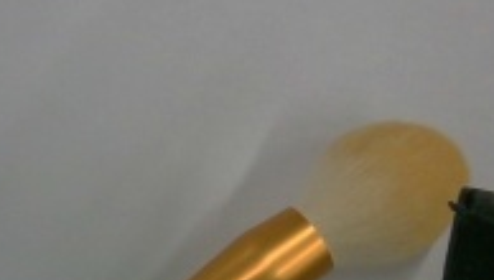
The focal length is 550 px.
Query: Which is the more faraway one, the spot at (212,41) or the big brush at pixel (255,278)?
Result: That would be the spot at (212,41).
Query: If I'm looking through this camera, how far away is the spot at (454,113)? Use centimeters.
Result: 21.8 centimeters from the camera.
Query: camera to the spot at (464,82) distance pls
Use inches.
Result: It's about 8.8 inches away.
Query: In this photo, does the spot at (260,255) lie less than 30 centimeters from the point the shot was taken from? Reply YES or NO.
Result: YES
